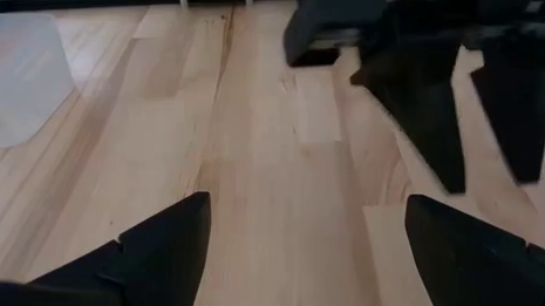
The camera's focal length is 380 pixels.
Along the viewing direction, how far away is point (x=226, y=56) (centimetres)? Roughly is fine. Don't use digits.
Fifty-one centimetres
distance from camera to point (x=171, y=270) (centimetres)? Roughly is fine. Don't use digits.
Eight centimetres
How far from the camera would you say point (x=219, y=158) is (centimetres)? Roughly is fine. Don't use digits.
Thirty-seven centimetres
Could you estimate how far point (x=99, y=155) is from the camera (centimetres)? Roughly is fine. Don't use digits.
Thirty-eight centimetres
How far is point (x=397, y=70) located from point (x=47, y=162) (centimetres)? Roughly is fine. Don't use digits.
Thirty-four centimetres
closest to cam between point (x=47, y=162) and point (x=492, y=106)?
Point (x=492, y=106)
